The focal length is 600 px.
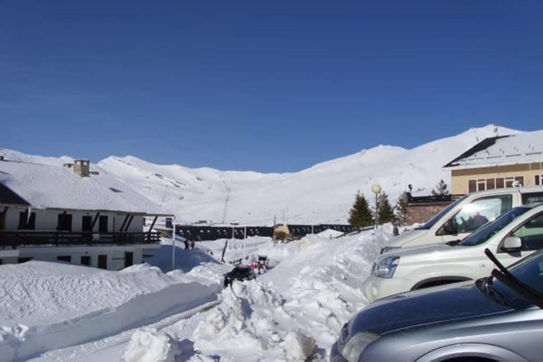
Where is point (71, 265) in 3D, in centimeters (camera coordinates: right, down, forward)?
(-883, 374, 2647)

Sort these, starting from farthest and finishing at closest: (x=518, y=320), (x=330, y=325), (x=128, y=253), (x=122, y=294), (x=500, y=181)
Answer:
(x=128, y=253)
(x=500, y=181)
(x=122, y=294)
(x=330, y=325)
(x=518, y=320)

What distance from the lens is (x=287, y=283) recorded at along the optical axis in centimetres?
1678

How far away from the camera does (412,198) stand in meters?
36.8

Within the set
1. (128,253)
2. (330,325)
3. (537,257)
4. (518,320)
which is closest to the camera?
(518,320)

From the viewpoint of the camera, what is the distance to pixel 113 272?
2464cm

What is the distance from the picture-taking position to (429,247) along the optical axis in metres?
8.22

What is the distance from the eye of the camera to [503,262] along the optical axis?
7.61 meters

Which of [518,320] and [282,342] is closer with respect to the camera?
[518,320]

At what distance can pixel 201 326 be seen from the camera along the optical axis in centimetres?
821

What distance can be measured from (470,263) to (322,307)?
2.95 m

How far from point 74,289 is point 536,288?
17.8m

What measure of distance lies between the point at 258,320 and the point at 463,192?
34.8 meters

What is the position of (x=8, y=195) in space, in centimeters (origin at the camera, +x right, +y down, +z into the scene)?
(-1630, 87, 3722)

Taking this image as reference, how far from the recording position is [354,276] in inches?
656

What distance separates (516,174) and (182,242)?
42.2 m

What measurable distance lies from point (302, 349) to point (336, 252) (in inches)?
653

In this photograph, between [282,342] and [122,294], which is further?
[122,294]

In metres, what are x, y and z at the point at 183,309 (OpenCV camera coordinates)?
(-3.28, 4.80, 22.47)

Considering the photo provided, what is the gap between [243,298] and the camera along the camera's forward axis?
965 centimetres

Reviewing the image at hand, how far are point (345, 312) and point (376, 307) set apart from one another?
4366mm

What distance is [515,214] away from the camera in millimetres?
8398

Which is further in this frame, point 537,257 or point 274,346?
point 274,346
